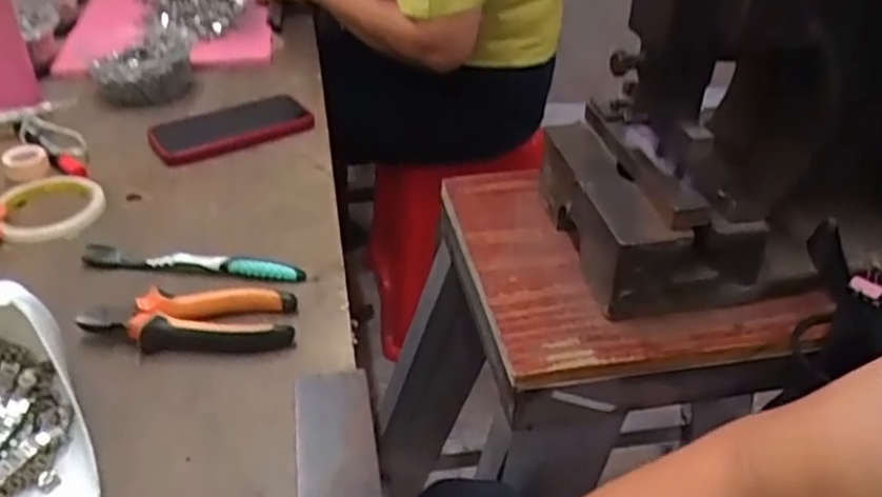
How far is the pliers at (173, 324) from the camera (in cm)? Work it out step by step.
Edge pixels: (78, 325), (293, 327)
Physical size across the line of sight: about 15.8 cm
Size in the image = sqrt((293 - 78)^2 + (327 - 325)^2) = 215 px
Focal length: about 740 px
Distance = focal length * physical size / size in the image = 740 * 15.8 / 215 = 54.4 cm
